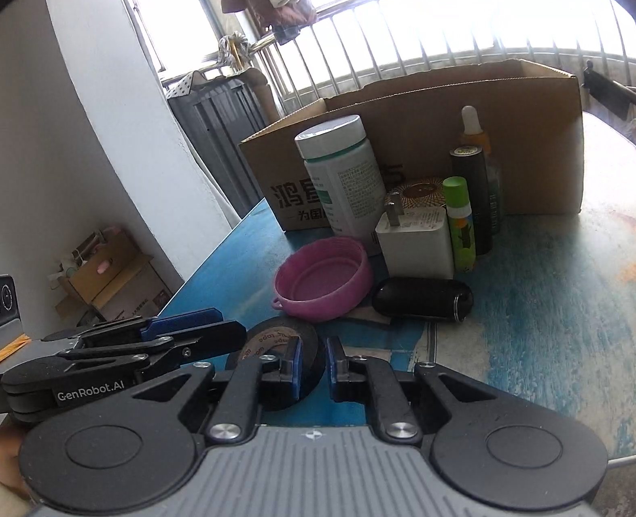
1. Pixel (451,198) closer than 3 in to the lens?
no
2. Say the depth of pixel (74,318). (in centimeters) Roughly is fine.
94 cm
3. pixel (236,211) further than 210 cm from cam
no
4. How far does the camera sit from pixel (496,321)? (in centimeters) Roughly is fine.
14 cm
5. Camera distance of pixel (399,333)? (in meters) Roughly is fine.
0.17 m
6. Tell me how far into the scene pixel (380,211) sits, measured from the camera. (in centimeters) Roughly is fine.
22 cm
